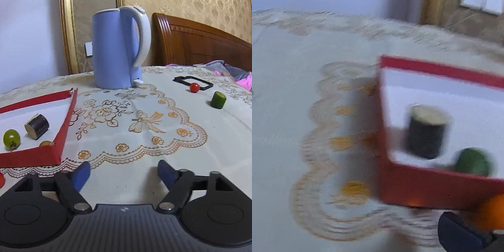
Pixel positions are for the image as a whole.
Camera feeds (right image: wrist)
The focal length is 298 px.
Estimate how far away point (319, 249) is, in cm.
15.2
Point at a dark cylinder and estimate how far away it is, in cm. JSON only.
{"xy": [427, 137], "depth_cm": 20.9}
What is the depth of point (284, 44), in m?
0.42
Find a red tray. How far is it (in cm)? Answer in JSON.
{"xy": [442, 187], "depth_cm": 16.7}
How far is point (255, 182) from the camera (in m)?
0.19
